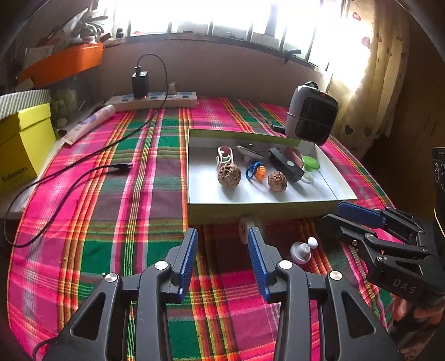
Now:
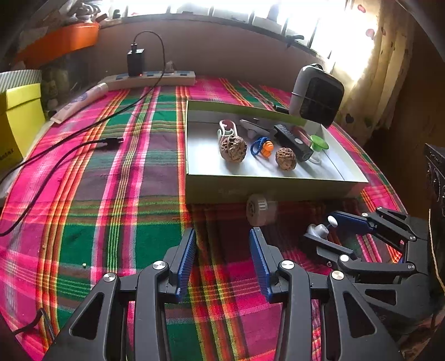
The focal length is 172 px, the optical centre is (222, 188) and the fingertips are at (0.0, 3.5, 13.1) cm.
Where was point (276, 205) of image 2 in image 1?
[264, 225]
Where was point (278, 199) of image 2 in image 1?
[268, 220]
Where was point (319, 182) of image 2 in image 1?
[307, 203]
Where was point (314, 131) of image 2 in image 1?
[308, 150]
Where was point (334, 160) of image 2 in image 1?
[326, 177]
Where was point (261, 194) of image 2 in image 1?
[250, 217]
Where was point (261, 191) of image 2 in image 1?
[252, 213]
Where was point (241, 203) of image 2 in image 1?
[235, 223]
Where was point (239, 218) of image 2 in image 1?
[232, 237]
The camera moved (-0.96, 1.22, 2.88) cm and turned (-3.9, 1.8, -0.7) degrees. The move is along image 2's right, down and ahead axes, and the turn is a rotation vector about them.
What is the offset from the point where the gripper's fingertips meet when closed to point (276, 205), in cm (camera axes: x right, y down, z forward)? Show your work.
Match in image 1: (264, 225)
Lens distortion: small
With the camera's turn undone = (264, 225) rotated by (3.9, -1.8, 0.7) degrees = (257, 213)
Disparity in x = 257 - 276 = -19 px
Pixels from centre = 257 - 222 = 35 px
Depth = (focal length * move right - pixels from centre * move ahead) / disparity = (172 * (-0.96) - 35 * 2.88) / (-19) = (-165.12 - 100.8) / (-19) = -265.92 / (-19) = 14.0 cm
Right of the camera: about 4.6 cm
Down from the camera: about 1.4 cm
From the fingertips = (right, down, depth) - fingertips = (4.6, 1.4, 14.0) - (0.0, 3.5, 13.1) = (4.6, -2.1, 0.9) cm
Between the fingers? maybe
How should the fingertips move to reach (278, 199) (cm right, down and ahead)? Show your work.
Match in image 1: (268, 220)
Lens distortion: small
With the camera's turn undone = (268, 220) rotated by (3.9, -1.8, 0.7) degrees = (261, 208)
Disparity in x = 261 - 278 = -17 px
Pixels from centre = 261 - 222 = 39 px
Depth = (focal length * move right - pixels from centre * move ahead) / disparity = (172 * (-0.96) - 39 * 2.88) / (-17) = (-165.12 - 112.32) / (-17) = -277.44 / (-17) = 16.3 cm
Right of the camera: about 5.5 cm
Down from the camera: about 1.1 cm
From the fingertips = (right, down, depth) - fingertips = (5.5, 1.1, 16.3) - (0.0, 3.5, 13.1) = (5.5, -2.4, 3.2) cm
Between the fingers? no
